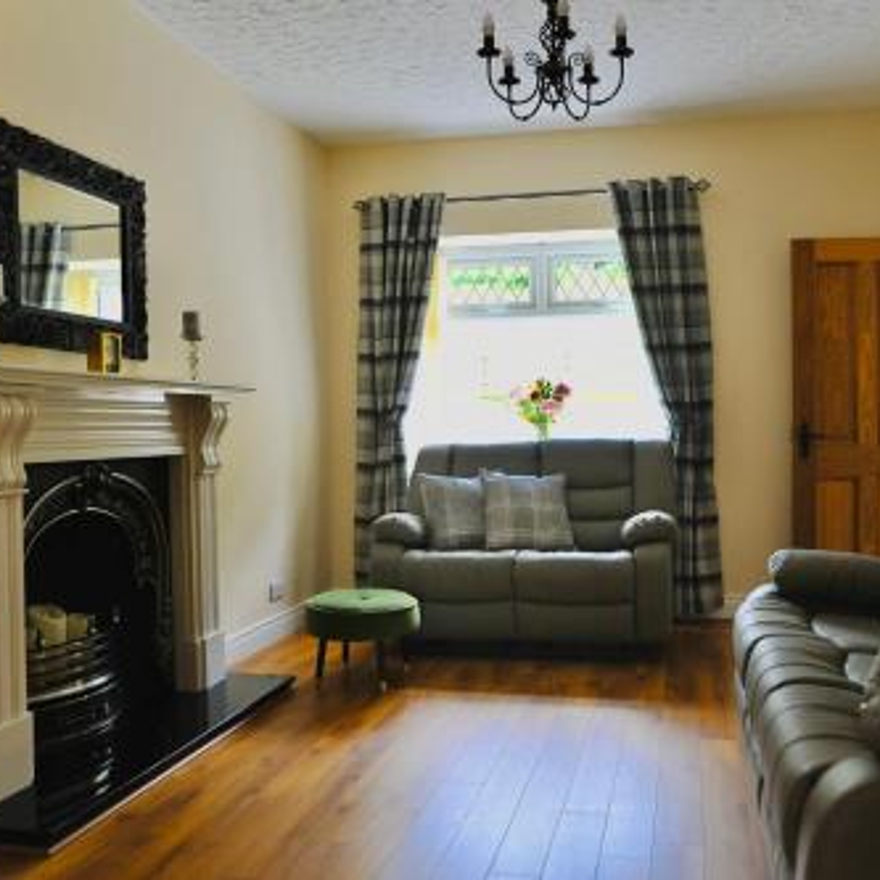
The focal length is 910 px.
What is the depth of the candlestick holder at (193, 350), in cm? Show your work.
Endpoints: (188, 309), (197, 382)
Real size ~ 29.3 cm
Size in pixels = sqrt((197 - 188)**2 + (382 - 309)**2) = 74 px
Depth = focal length * real size / size in pixels = 910 * 29.3 / 74 = 360.3 cm
